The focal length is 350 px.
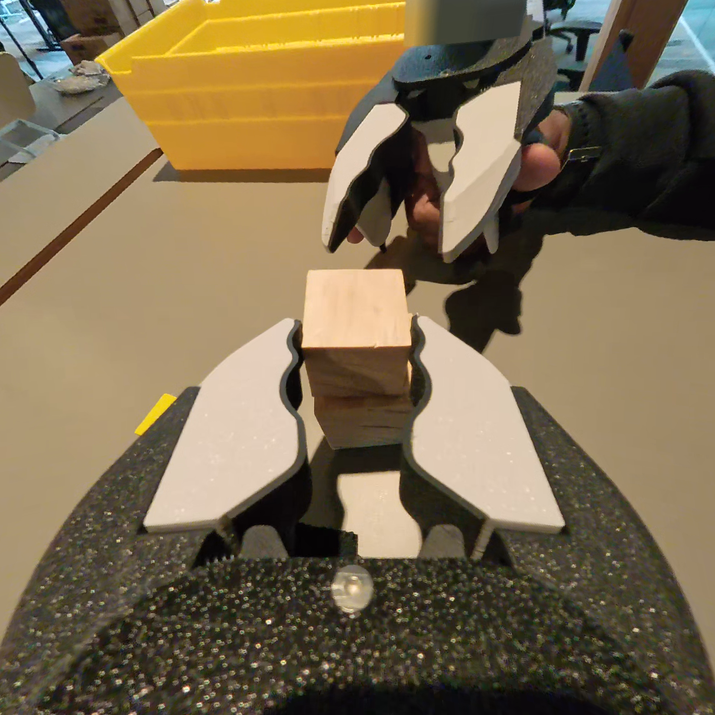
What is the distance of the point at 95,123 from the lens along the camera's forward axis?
1.576ft

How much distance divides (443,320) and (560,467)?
17.0cm

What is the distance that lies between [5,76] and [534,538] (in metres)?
2.130

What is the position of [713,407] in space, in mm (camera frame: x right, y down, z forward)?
(189, 27, 187)

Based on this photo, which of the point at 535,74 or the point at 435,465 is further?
the point at 535,74

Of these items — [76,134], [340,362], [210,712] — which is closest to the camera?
[210,712]

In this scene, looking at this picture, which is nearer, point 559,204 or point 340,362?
point 340,362

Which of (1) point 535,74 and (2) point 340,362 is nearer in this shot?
(2) point 340,362

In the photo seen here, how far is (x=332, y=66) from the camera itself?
0.271 meters

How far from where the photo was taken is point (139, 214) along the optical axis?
1.122 feet

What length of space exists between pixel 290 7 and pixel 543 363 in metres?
0.488

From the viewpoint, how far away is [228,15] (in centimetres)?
41.1

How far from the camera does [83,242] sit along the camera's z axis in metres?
0.326

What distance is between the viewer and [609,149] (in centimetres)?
23.7

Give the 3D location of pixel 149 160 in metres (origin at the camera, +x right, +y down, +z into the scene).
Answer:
(-0.244, -0.231, 0.406)

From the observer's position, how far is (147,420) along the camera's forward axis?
0.188 metres

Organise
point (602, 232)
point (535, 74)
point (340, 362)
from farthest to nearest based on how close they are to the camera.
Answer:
point (602, 232)
point (535, 74)
point (340, 362)

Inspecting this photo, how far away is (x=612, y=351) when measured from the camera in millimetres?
211

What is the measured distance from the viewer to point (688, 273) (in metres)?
0.237

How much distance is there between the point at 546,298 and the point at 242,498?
238 mm

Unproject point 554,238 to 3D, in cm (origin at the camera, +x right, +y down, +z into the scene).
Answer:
(15.2, -9.2, 26.9)

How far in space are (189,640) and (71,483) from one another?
211 millimetres

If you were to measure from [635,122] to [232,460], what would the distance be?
12.52 inches
